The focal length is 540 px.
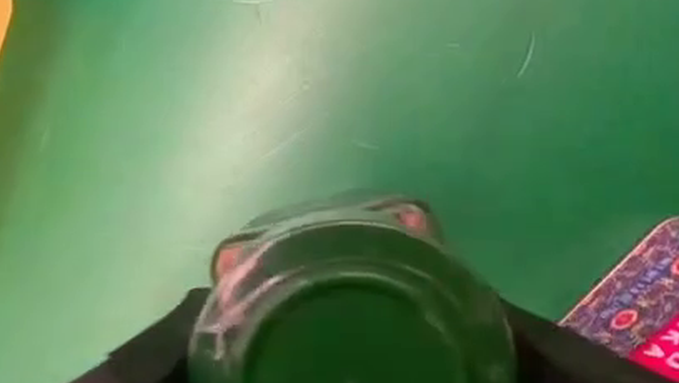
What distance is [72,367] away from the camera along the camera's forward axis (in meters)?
0.166

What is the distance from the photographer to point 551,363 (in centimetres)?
7.4

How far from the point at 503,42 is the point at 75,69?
138 mm

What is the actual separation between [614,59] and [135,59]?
0.153 meters

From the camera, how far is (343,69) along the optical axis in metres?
0.176

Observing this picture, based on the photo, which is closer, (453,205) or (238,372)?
(238,372)

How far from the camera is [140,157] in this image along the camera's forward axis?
170 mm

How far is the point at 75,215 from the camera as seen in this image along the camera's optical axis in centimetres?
16.8

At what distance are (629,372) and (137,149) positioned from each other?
147 mm

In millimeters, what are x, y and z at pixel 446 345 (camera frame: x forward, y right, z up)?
(68, 13, -19)

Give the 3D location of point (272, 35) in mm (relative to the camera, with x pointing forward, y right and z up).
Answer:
(175, -22, 50)

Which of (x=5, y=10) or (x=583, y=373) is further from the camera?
(x=5, y=10)

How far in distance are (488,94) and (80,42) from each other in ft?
0.434

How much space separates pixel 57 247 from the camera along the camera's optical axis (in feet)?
0.548

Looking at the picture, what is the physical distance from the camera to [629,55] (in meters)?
0.182

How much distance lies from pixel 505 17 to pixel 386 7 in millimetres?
38

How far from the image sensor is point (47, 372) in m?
0.165

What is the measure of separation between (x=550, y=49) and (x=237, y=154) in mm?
105

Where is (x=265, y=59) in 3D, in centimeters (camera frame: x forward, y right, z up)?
(17.4, -2.4, 4.2)

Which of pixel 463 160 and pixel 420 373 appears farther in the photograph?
pixel 463 160

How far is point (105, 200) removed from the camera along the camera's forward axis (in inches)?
6.65
